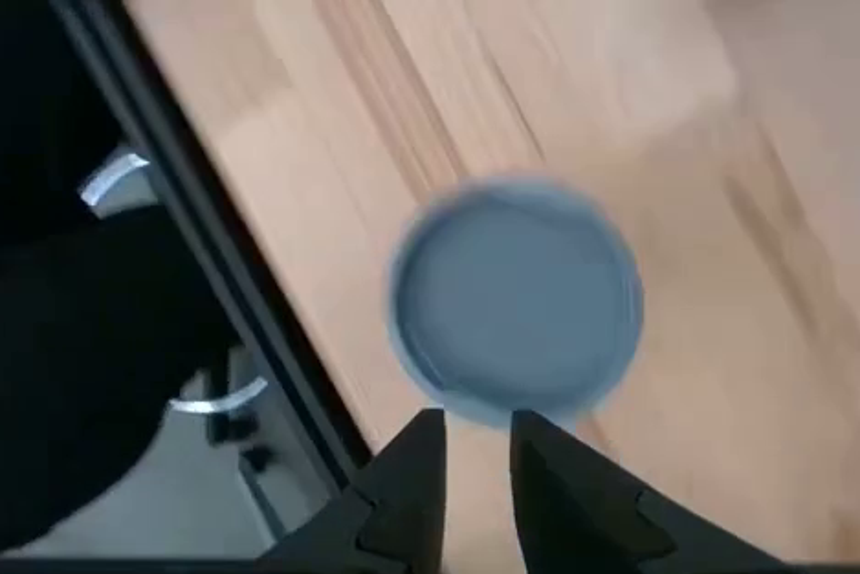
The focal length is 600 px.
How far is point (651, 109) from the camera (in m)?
0.206
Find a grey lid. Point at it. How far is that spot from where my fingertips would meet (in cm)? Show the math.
Where the fingertips would meet: pixel (486, 432), depth: about 10.9 cm
Grey lid: pixel (516, 283), depth: about 15.4 cm
Forward = object depth - fingertip depth = 15.4 - 10.9 = 4.5 cm
Right of the fingertips: about 1.2 cm
Down from the fingertips: about -3.0 cm
Straight-line distance = sqrt(forward^2 + right^2 + down^2) = sqrt(4.5^2 + 1.2^2 + (-3.0)^2) = 5.5 cm
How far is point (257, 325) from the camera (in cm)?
26.9
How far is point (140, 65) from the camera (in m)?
0.254
